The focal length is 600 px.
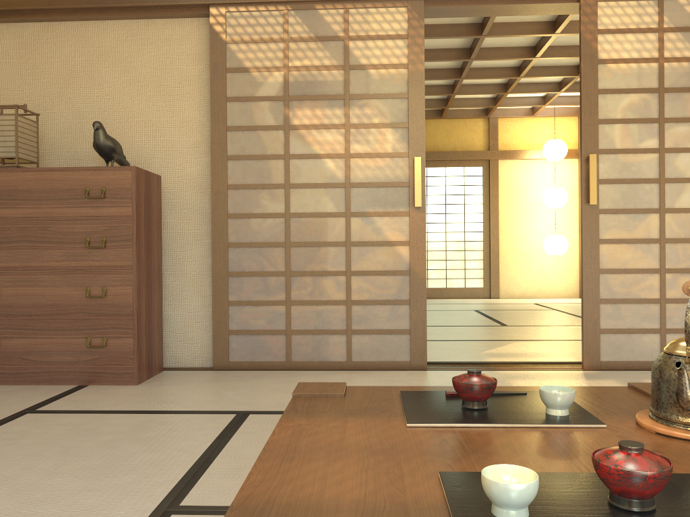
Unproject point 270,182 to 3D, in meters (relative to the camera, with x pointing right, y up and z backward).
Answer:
(-0.46, 0.47, -3.69)

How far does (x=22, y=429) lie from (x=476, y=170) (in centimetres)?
823

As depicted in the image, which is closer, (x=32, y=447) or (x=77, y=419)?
(x=32, y=447)

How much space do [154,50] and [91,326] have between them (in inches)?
71.0

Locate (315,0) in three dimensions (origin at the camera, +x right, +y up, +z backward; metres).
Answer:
(-0.18, 1.58, -3.64)

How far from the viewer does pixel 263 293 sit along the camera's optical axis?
369 cm

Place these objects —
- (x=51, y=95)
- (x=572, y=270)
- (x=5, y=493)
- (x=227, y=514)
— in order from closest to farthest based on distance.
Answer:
(x=227, y=514), (x=5, y=493), (x=51, y=95), (x=572, y=270)

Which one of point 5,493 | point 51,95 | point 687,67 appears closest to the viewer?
point 5,493

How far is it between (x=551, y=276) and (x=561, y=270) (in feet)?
0.60

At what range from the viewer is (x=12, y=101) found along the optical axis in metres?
3.87

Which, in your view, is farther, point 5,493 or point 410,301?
point 410,301

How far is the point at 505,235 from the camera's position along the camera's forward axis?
957 cm

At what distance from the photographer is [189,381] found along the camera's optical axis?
333cm

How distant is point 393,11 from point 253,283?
1.88m

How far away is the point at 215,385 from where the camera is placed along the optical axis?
127 inches

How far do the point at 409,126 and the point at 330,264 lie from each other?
966 mm

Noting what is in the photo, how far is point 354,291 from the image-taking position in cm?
367

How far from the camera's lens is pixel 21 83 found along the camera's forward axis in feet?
12.7

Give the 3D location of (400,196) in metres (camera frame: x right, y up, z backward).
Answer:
(0.34, 0.38, -3.65)

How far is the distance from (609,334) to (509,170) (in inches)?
250

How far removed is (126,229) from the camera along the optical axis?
324cm

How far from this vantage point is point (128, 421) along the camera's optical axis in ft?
8.29

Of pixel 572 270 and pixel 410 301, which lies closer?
pixel 410 301
